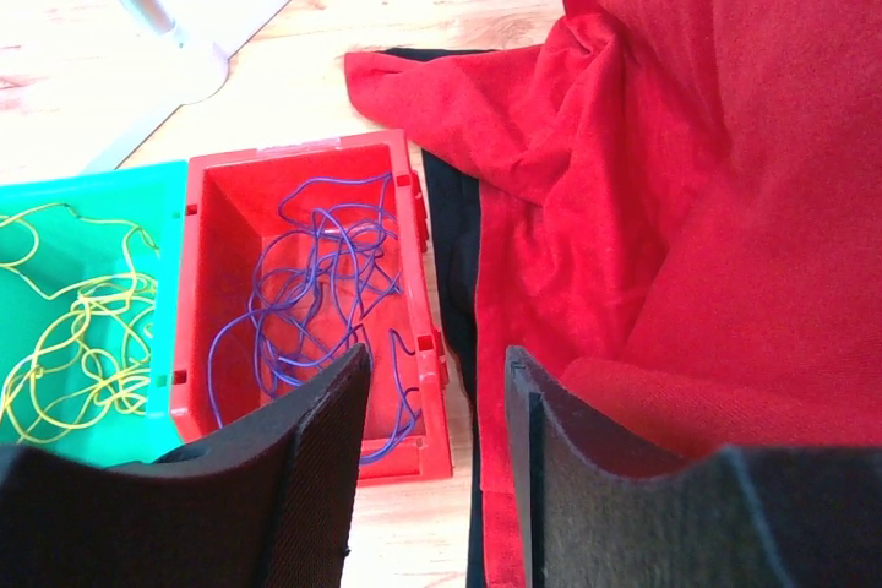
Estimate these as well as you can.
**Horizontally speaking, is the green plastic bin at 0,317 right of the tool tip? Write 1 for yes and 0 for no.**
0

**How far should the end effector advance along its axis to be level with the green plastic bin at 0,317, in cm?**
around 8.6 cm

